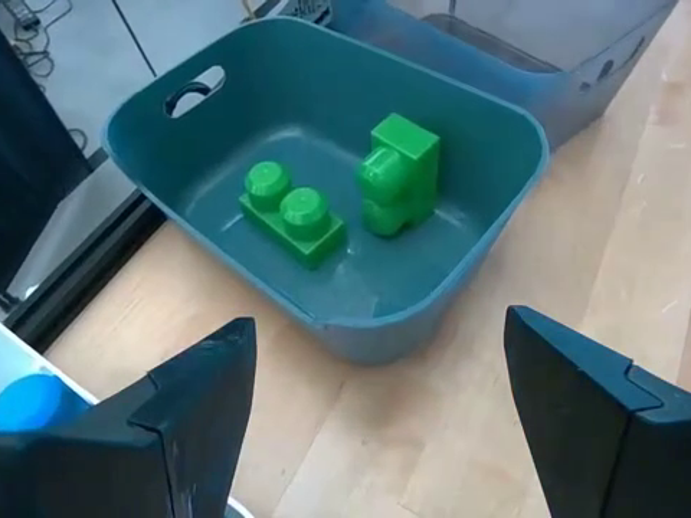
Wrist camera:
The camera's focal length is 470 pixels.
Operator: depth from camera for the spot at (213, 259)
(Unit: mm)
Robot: about 290 millimetres
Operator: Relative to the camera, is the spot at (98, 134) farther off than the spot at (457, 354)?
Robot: yep
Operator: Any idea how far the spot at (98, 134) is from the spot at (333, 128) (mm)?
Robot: about 1768 millimetres
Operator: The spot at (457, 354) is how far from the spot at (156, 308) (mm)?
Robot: about 175 millimetres
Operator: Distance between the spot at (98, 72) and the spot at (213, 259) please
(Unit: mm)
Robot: about 2154 millimetres
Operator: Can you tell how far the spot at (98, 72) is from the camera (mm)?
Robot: about 2003 millimetres
